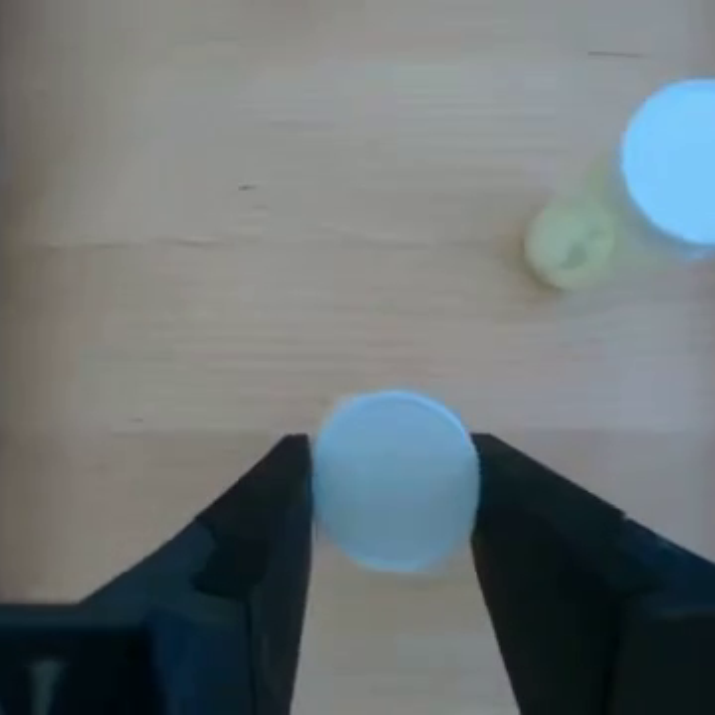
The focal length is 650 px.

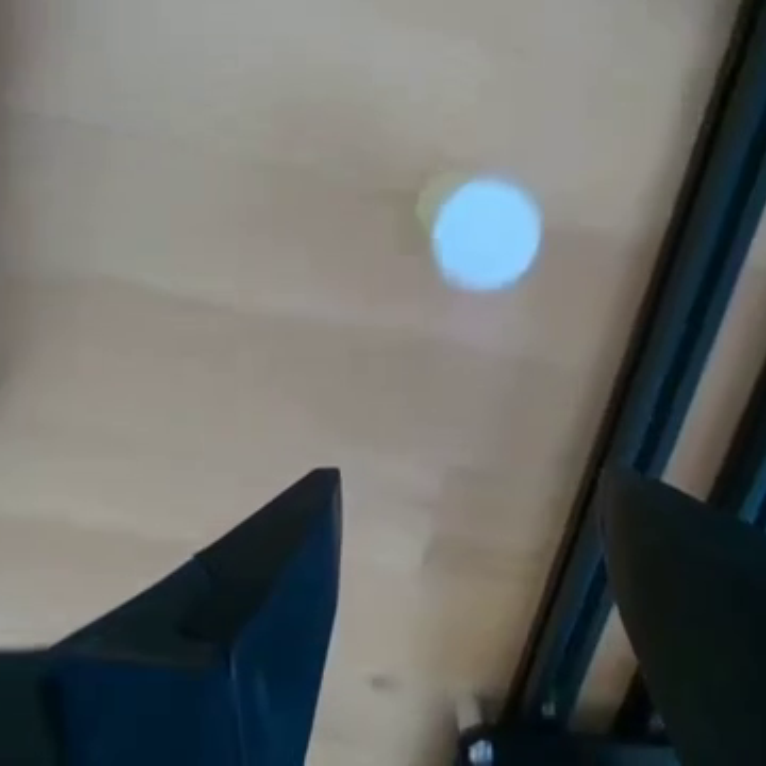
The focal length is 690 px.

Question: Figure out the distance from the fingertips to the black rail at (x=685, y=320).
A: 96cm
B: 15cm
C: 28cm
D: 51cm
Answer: B

